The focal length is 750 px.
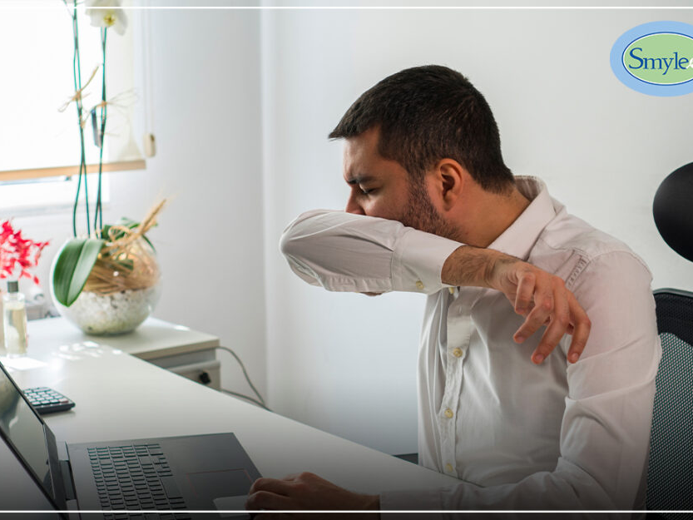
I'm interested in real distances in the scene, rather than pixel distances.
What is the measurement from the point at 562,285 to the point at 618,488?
0.23m

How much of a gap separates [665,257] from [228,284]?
1.54 meters

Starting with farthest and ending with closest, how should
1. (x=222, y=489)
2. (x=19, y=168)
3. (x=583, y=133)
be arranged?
(x=19, y=168) → (x=583, y=133) → (x=222, y=489)

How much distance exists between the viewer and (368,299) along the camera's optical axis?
236 centimetres

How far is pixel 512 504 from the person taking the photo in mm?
800

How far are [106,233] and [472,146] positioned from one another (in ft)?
3.57

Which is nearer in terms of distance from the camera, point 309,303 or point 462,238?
point 462,238

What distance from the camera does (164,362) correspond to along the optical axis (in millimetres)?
1737

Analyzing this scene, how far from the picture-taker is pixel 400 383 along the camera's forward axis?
2262mm

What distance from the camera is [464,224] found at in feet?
3.49

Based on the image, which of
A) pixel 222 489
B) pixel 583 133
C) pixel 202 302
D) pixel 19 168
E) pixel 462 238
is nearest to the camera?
pixel 222 489

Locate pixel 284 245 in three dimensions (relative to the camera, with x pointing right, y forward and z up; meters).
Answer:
(-0.10, 1.16, 0.02)

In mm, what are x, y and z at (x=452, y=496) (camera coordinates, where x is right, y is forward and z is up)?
(114, 812, -254)

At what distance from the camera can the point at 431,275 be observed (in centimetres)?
98

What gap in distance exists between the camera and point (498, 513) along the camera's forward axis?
791 mm

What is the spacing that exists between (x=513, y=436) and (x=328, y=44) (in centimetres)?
166

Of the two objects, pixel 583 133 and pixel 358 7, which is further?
pixel 358 7

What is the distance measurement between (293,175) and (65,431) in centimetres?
154

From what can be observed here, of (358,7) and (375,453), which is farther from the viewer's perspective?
(358,7)

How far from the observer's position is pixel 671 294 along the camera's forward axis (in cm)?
108

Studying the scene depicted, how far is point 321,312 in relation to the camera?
2559 millimetres

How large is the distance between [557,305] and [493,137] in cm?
34

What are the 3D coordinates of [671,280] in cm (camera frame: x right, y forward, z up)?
(65, 154, -4)
